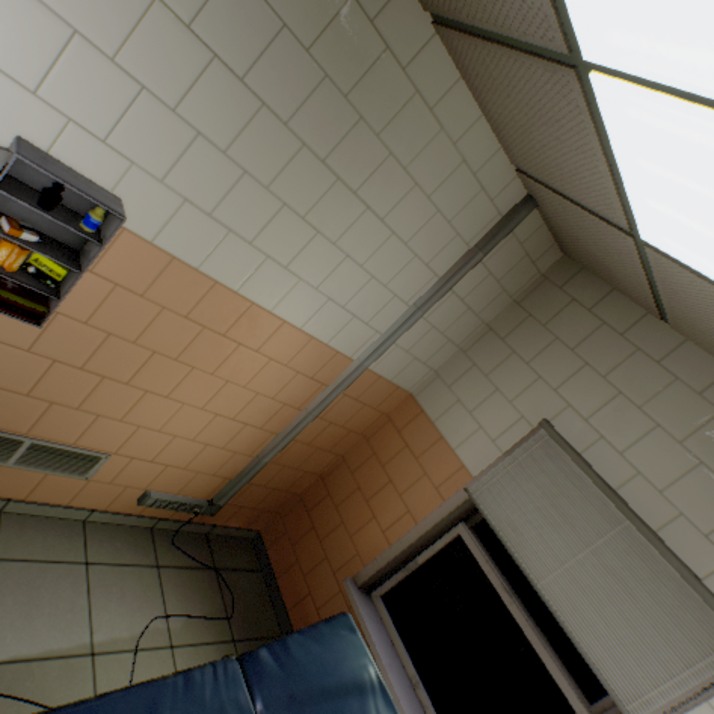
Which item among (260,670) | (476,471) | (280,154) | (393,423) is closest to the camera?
(280,154)

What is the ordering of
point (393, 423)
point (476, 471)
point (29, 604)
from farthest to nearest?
point (393, 423) → point (476, 471) → point (29, 604)

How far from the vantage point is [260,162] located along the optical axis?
6.49 ft

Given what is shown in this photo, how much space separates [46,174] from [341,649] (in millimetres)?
2532

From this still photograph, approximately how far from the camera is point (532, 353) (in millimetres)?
3320

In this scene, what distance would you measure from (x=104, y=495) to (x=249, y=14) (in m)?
2.75

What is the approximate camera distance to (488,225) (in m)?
2.89

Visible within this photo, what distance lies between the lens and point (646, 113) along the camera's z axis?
1.37 m

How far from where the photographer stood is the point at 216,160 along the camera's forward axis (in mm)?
1888

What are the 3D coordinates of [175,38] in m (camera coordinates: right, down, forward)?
(-0.62, -1.10, 1.54)

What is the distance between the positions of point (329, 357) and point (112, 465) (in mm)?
1456

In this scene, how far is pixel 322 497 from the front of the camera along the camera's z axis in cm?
388

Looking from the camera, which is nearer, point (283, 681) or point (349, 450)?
point (283, 681)

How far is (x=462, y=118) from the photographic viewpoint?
2.30 m

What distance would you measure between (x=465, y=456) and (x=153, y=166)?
2.58 metres

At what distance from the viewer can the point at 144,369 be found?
7.96ft

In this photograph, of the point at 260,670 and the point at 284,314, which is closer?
the point at 260,670

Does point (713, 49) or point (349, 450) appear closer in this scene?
point (713, 49)

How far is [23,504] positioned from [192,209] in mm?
2024

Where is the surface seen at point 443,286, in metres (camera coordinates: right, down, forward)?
(0.51, -0.44, 3.00)

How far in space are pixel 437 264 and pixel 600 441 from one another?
53.9 inches

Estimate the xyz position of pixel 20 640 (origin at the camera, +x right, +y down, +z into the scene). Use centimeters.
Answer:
(-164, 137, 229)

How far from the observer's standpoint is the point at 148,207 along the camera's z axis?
1.88m
